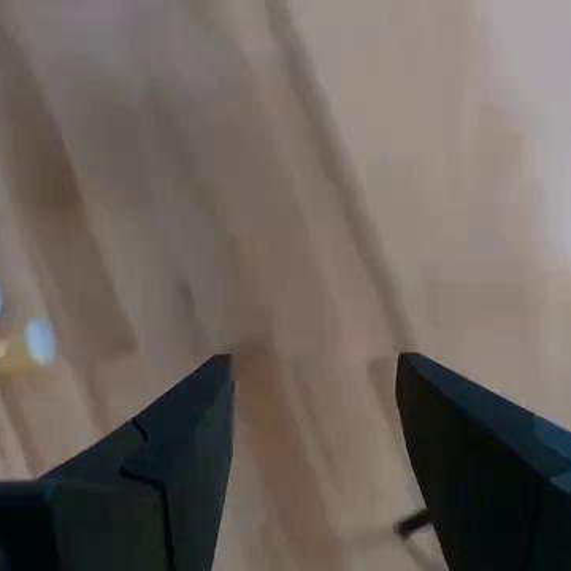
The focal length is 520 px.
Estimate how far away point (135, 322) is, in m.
0.327
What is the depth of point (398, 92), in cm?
20.6
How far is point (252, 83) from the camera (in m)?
0.346
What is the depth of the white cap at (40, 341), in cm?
31.2
